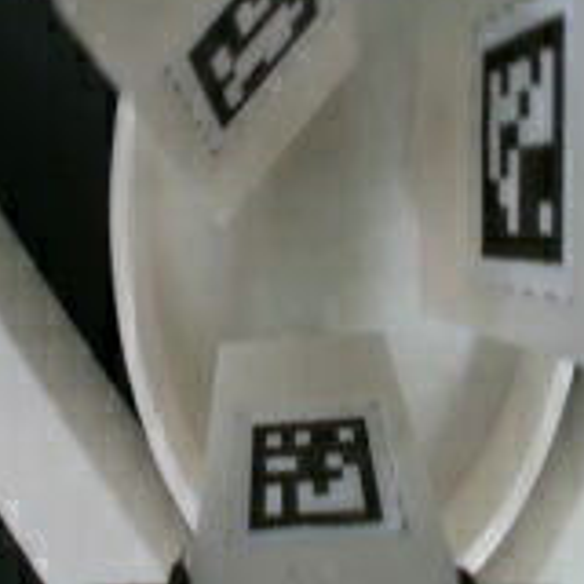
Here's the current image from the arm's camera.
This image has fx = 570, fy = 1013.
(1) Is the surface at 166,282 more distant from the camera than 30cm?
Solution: No.
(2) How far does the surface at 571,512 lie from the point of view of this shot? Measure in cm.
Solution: 12.5cm.
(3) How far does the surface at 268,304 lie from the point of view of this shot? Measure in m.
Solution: 0.152m.
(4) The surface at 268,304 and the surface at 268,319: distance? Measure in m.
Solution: 0.002m.
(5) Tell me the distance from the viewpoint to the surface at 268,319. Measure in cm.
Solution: 15.2cm.
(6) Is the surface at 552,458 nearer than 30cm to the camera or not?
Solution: Yes.
